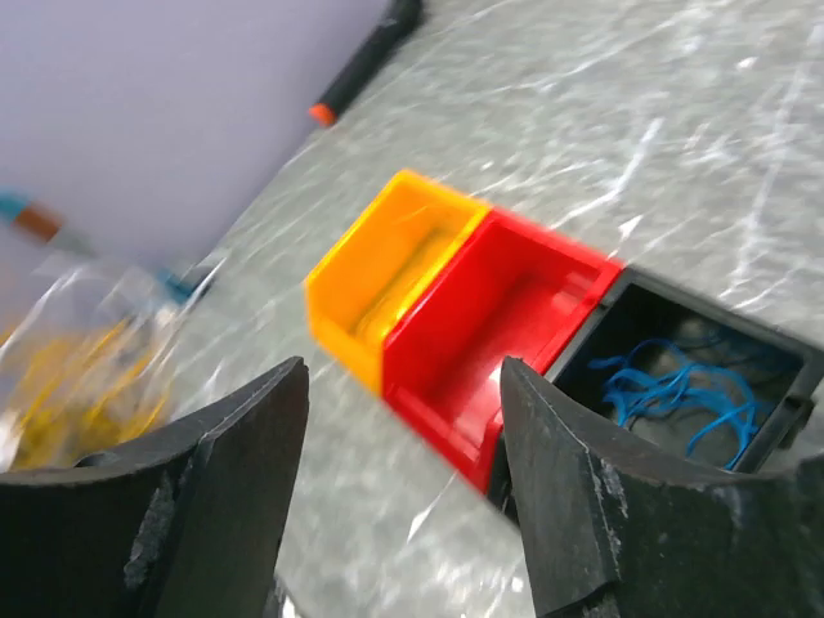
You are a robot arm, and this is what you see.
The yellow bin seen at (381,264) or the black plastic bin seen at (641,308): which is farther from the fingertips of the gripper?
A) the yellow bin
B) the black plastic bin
A) the yellow bin
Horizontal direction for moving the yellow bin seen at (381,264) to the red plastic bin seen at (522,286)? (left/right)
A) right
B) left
A) right
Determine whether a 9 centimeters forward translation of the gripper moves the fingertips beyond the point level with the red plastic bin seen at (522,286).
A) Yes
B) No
B) No
